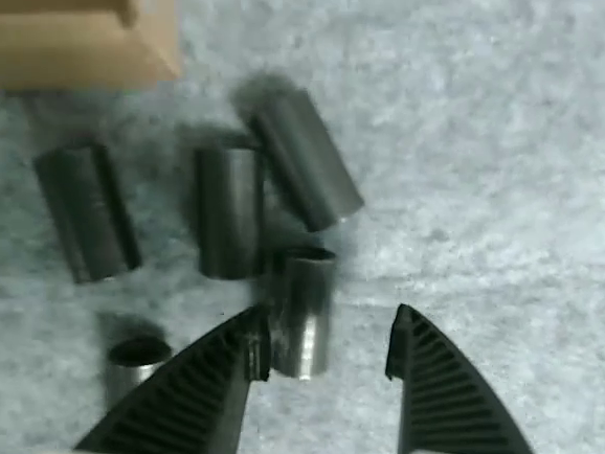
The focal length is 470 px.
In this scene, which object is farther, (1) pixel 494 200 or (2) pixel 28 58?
(1) pixel 494 200

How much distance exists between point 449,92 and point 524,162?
0.030 metres

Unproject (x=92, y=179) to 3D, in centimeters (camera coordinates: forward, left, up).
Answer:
(11.7, 5.2, 1.2)

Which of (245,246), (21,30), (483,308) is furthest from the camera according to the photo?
(483,308)

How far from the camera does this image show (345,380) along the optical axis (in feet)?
0.473

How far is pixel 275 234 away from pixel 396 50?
0.061 meters

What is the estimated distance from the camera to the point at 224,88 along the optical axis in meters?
0.129

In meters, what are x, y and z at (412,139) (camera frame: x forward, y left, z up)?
(0.133, -0.031, 0.025)

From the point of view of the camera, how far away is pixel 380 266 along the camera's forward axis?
0.456 feet

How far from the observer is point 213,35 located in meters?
0.126

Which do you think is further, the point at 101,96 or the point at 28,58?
the point at 101,96

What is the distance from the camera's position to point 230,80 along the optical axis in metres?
0.128

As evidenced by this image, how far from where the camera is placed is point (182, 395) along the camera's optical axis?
9.1cm

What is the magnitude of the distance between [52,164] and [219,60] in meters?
0.050

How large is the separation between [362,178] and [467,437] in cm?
7.4

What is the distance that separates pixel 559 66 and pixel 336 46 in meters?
0.062

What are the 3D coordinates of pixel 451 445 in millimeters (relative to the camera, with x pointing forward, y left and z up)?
(79, -25, -36)

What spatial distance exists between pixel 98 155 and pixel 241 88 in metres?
0.041

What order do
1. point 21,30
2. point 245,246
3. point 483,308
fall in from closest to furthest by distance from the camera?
point 21,30 < point 245,246 < point 483,308

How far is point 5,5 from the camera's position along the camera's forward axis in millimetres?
121

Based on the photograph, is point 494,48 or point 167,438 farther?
point 494,48

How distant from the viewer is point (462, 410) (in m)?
0.087

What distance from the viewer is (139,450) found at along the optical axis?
0.077 metres
